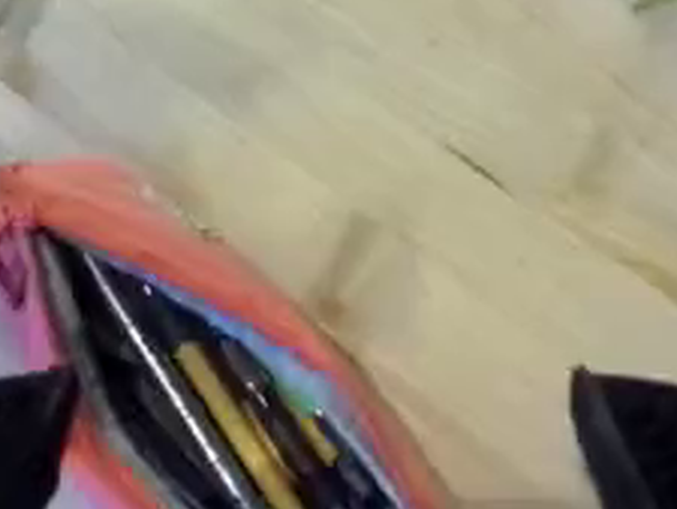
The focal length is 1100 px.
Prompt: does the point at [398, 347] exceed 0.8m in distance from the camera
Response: No.

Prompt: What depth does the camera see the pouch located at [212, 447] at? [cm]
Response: 40cm.

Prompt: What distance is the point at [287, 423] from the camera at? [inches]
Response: 16in.

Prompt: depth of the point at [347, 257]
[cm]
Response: 46cm.

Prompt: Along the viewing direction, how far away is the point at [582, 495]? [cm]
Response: 43cm.

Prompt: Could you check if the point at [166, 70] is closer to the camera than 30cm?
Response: No.

